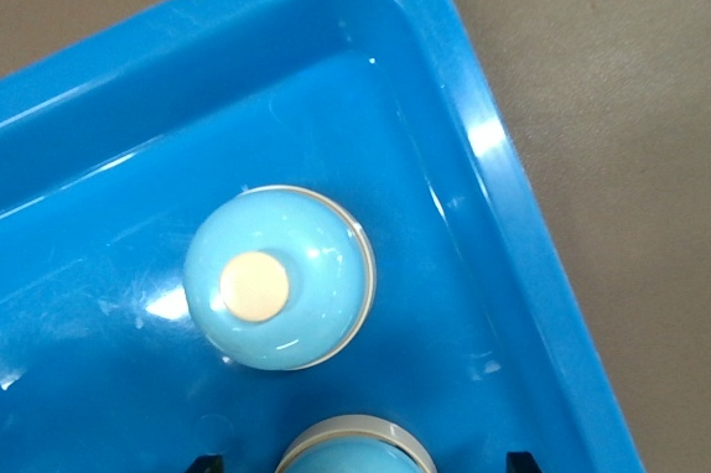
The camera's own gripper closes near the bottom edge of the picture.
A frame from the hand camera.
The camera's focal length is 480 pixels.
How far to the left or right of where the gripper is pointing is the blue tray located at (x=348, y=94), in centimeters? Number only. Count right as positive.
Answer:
-0.6
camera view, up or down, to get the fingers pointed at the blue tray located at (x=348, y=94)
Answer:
up
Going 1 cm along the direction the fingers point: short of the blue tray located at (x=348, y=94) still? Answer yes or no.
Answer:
yes
